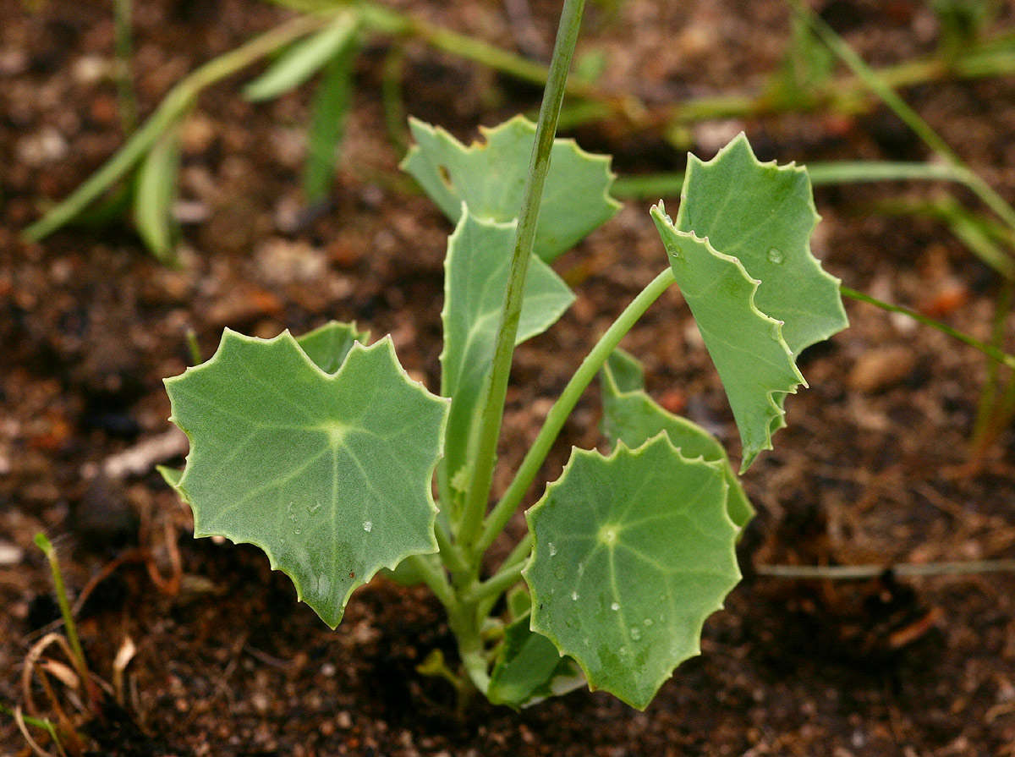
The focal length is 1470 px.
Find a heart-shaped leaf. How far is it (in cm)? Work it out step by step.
Pixel: (311, 461)
Edge pixels: (188, 370), (433, 550)
Apparent span = sqrt((433 - 188)**2 + (550 - 370)**2) = 304 px
True span ~ 4.7 cm
Distance = focal length * true span / apparent span = 1470 * 4.7 / 304 = 22.7 cm
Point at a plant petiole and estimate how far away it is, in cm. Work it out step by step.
Pixel: (567, 406)
Edge pixels: (476, 546), (666, 268)
Apparent span = sqrt((666 - 476)**2 + (546 - 268)**2) = 337 px
True span ~ 5.6 cm
Distance = focal length * true span / apparent span = 1470 * 5.6 / 337 = 24.4 cm
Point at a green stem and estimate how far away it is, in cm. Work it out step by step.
Pixel: (815, 176)
Edge pixels: (611, 188), (964, 169)
Apparent span = sqrt((964 - 611)**2 + (188 - 169)**2) = 354 px
True span ~ 8.9 cm
Distance = focal length * true span / apparent span = 1470 * 8.9 / 354 = 37.0 cm
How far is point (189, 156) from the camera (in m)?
0.422
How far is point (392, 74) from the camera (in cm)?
43.6
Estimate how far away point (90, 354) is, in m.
0.360
